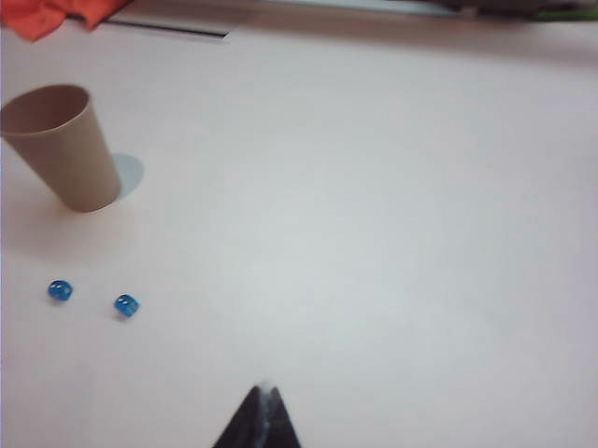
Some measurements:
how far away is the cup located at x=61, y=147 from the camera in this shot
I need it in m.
Its depth is about 0.33 m.
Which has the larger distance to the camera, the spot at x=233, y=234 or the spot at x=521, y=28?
Farther: the spot at x=521, y=28
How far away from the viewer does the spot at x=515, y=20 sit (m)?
0.59 m from the camera.
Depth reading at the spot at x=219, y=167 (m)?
It's about 0.42 m away.
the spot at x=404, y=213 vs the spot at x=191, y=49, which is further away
I think the spot at x=191, y=49.
